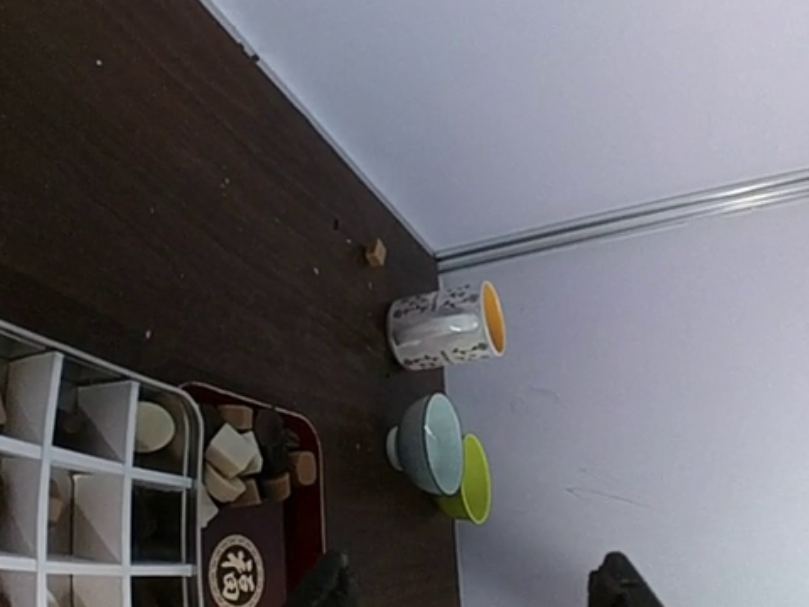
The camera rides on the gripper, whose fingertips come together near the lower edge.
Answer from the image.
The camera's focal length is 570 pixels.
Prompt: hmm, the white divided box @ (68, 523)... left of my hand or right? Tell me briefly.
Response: Left.

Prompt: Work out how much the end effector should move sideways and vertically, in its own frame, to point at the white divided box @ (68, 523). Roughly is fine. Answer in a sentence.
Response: Go 19 centimetres to the left and 10 centimetres down.

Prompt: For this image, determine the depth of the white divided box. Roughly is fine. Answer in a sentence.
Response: The white divided box sits about 21 centimetres away.

